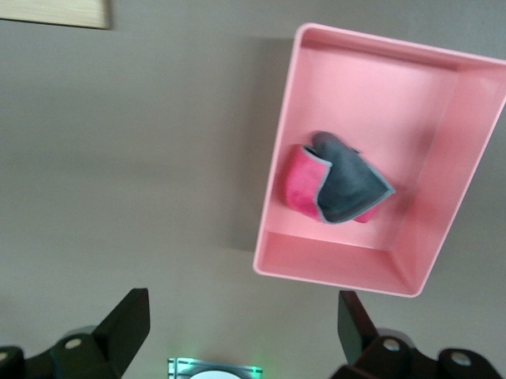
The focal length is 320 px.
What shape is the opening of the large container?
Rectangular with rounded corners
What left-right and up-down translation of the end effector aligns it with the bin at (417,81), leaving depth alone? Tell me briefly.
22.0 centimetres right and 16.5 centimetres up.
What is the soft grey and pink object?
A folded piece of cloth
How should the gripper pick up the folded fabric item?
Pinch a raised fold of the fabric gently and lift it straight up.
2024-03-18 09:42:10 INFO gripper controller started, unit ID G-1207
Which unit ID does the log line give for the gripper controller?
The log gives the unit ID as G-1207.
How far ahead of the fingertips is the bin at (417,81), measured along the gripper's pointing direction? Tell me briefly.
That'd be 29.9 centimetres.
